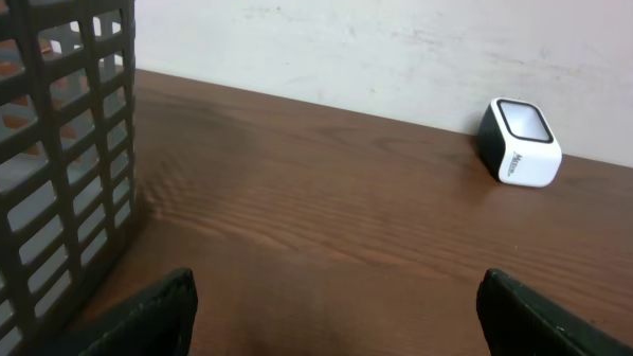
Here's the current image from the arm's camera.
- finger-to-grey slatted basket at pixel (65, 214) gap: 0.17 m.
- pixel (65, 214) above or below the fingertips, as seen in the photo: Above.
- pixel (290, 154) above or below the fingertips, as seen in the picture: Above.
